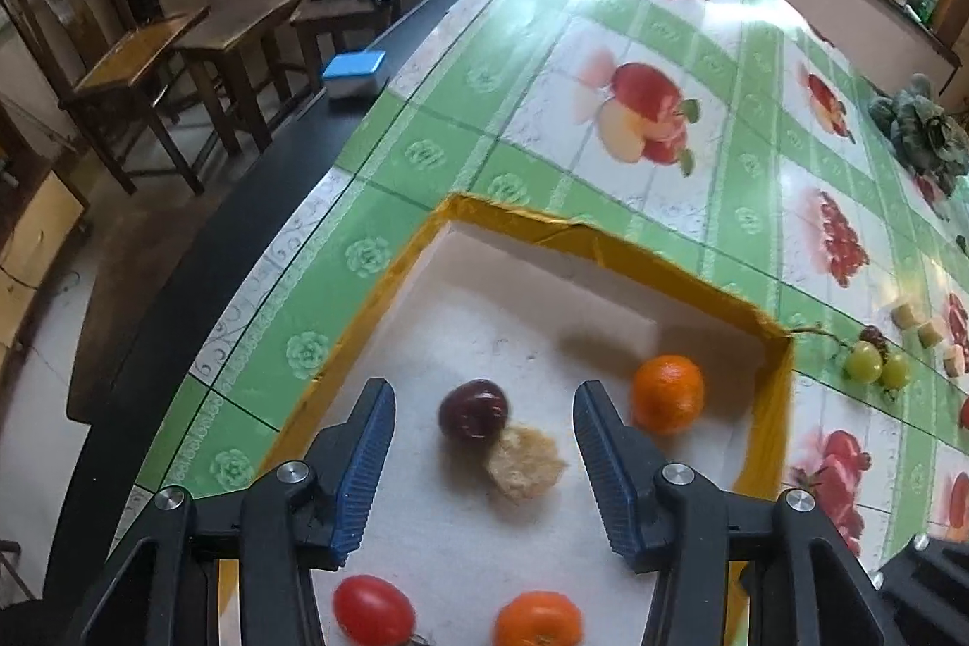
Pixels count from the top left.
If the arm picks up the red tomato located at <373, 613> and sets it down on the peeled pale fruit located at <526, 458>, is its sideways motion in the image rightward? Yes
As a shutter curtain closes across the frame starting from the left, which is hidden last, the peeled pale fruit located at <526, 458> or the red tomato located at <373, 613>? The peeled pale fruit
